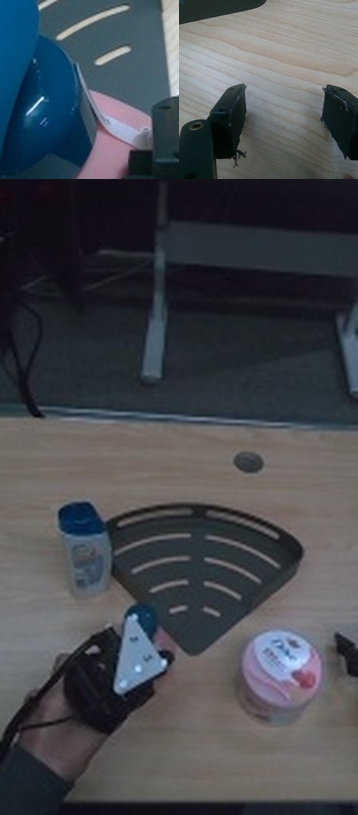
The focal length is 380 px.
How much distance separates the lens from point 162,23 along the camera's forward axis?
0.258 m

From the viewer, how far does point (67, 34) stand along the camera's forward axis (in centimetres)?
27.7

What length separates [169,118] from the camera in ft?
0.334

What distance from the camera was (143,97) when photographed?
22.5 centimetres

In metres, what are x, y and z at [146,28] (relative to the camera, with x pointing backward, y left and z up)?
(-0.259, -0.039, 0.041)

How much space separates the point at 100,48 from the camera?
259 millimetres

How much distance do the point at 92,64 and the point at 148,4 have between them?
62 millimetres

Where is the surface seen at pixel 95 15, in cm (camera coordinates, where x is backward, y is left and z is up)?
(-28.2, -0.6, 5.3)

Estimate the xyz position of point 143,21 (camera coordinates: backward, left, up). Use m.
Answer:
(-0.263, -0.037, 0.046)

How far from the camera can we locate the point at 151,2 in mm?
273

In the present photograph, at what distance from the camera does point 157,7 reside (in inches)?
10.57

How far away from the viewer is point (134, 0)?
0.279 metres

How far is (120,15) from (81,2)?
1.40 inches

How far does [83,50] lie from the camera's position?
263mm
